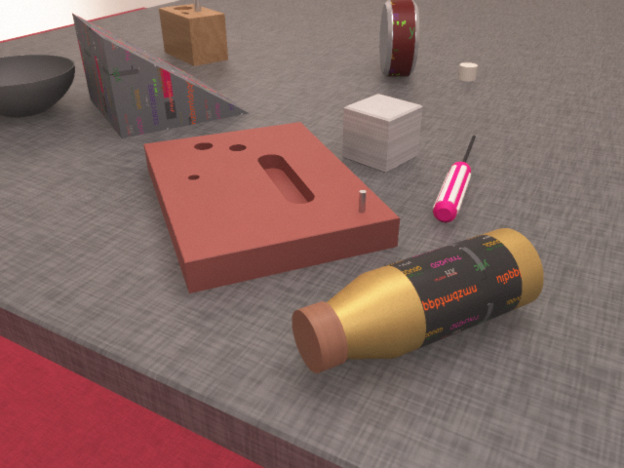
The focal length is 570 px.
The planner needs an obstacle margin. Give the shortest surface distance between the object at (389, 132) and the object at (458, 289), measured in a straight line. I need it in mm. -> 146
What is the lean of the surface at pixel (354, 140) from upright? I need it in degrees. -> 0
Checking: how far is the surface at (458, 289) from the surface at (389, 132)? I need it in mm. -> 200
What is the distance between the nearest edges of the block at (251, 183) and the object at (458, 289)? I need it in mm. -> 50
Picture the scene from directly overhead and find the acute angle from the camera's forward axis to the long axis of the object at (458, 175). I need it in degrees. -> 21
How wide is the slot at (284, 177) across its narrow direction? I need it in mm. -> 20
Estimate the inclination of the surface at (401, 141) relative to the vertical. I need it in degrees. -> 0
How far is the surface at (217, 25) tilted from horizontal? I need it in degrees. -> 90
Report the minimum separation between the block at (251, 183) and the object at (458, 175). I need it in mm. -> 38
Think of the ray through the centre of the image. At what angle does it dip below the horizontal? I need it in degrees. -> 32
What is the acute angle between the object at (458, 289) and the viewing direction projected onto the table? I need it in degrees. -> 62
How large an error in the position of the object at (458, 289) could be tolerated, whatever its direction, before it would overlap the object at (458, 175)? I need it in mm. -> 60
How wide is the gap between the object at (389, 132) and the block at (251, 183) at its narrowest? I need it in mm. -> 23
